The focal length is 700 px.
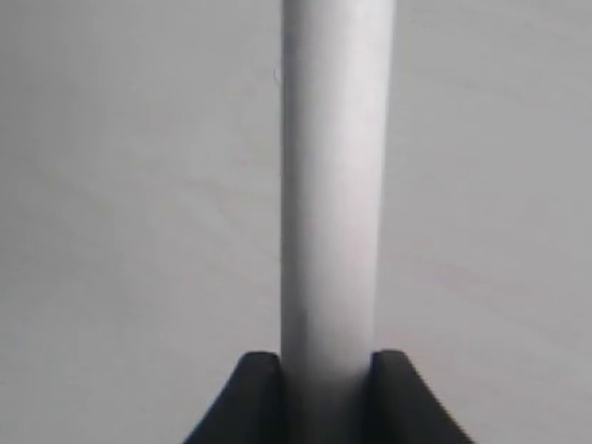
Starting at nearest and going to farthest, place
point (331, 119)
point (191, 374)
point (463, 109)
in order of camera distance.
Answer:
point (331, 119)
point (463, 109)
point (191, 374)

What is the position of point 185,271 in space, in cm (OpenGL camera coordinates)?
(-3.8, -1.7, -24.3)

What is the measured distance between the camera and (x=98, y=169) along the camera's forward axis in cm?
24.4

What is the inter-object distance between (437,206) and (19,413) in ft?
0.548

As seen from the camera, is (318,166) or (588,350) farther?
(588,350)

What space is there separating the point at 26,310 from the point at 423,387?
7.54 inches

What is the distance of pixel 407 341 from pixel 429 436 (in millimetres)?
146

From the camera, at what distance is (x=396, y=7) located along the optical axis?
0.219 meters

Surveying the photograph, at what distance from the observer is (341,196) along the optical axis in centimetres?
9.3

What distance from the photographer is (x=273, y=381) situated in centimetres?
10.4

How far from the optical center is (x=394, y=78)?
0.222 metres

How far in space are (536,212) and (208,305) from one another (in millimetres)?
112

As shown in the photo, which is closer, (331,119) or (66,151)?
(331,119)

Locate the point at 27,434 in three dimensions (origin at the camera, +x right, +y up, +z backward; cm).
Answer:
(-9.7, -7.7, -26.2)

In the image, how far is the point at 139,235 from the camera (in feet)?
0.801

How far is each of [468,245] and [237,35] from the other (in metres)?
0.101

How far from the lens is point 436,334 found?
23.0 centimetres

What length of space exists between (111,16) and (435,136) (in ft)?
0.373

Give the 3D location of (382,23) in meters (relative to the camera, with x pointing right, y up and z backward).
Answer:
(0.011, 0.025, -0.088)

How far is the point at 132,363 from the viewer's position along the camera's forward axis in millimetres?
251

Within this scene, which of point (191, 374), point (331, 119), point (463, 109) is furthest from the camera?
point (191, 374)

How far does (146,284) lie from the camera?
0.246 meters

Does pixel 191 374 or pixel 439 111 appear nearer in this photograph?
pixel 439 111
